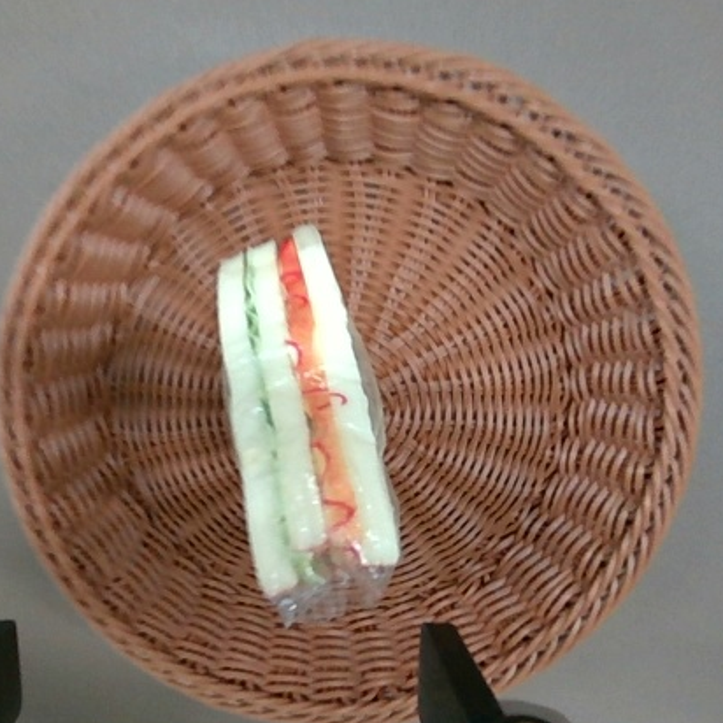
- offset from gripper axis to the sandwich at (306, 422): Right by 2.4 centimeters / up by 3.6 centimeters.
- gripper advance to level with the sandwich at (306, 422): 8.5 centimeters.
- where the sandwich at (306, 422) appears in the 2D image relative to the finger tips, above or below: Above.
